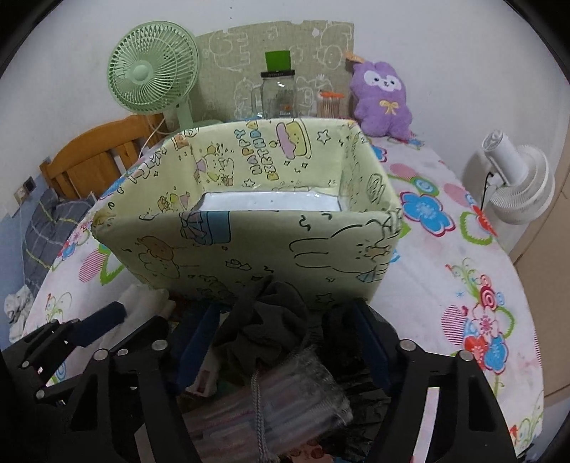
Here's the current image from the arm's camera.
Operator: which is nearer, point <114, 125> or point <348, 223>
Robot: point <348, 223>
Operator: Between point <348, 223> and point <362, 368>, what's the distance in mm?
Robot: about 83 mm
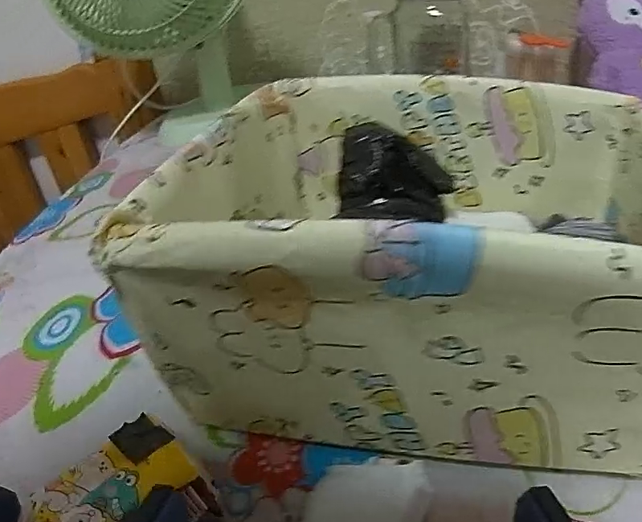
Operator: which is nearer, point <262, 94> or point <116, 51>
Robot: point <262, 94>
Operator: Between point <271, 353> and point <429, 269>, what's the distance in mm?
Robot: about 57 mm
